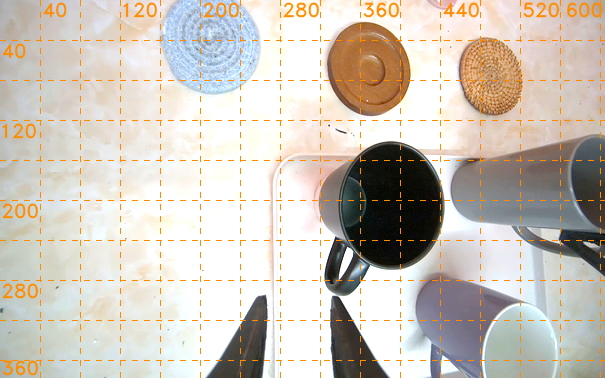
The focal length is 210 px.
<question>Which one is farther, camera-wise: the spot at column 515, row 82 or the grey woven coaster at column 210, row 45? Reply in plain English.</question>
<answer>I think the spot at column 515, row 82.</answer>
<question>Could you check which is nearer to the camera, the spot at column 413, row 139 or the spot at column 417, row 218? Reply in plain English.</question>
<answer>Looks like the spot at column 417, row 218.</answer>
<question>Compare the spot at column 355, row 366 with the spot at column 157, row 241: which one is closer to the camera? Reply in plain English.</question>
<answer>The spot at column 355, row 366 is in front.</answer>
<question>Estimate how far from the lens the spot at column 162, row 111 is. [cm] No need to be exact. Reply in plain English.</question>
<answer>23 centimeters from the camera.</answer>
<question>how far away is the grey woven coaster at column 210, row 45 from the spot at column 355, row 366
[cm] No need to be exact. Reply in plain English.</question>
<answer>I'd say 29 centimeters.</answer>
